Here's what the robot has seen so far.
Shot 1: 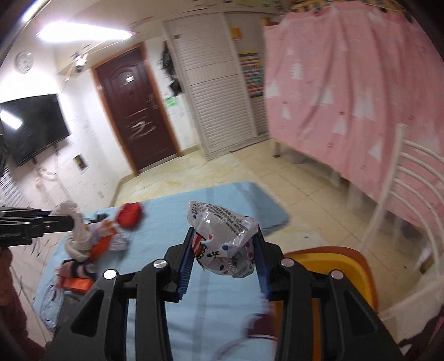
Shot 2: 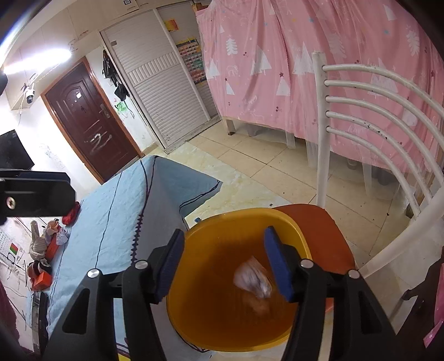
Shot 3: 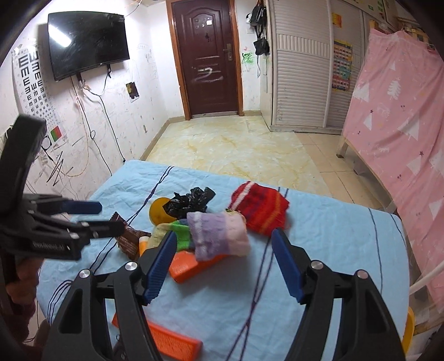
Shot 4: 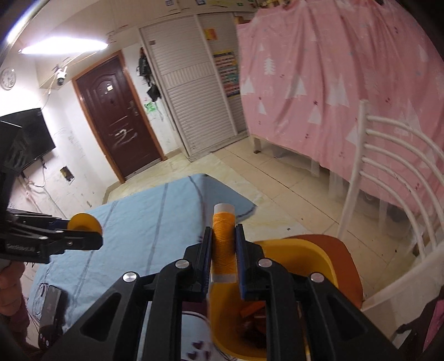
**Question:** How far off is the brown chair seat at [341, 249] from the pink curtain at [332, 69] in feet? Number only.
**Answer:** 3.4

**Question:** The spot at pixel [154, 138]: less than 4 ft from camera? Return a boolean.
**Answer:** False

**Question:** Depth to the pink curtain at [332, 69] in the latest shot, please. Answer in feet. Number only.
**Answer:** 2.3

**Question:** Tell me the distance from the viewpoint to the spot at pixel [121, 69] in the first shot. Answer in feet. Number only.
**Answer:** 5.6

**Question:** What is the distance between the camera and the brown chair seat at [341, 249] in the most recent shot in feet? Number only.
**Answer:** 1.4

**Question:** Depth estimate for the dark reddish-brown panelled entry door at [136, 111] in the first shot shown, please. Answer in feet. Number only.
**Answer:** 7.1

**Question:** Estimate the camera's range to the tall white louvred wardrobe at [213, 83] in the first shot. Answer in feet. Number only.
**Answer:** 5.9

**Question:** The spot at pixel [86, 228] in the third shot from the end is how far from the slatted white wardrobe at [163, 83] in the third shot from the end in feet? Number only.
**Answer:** 6.8

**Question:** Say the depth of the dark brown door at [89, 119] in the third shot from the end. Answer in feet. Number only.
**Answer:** 5.9

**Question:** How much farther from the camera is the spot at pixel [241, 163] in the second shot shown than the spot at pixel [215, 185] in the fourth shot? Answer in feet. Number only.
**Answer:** 3.6

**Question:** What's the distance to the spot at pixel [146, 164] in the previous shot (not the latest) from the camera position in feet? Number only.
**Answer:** 1.1

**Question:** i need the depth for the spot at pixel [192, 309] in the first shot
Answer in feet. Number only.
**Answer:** 0.5

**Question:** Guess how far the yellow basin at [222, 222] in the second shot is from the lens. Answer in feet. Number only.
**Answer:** 1.0

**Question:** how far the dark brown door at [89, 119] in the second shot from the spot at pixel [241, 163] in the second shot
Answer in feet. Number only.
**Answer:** 7.7

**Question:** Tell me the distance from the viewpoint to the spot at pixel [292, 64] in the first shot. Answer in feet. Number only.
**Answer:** 3.5

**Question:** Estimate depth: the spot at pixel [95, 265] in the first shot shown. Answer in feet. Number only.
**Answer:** 0.8

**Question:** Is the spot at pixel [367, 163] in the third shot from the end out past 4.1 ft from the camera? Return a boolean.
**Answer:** False

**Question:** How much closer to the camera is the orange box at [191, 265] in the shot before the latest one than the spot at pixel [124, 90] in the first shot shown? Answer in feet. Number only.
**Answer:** 5.8

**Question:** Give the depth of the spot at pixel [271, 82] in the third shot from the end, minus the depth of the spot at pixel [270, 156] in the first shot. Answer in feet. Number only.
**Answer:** -3.1

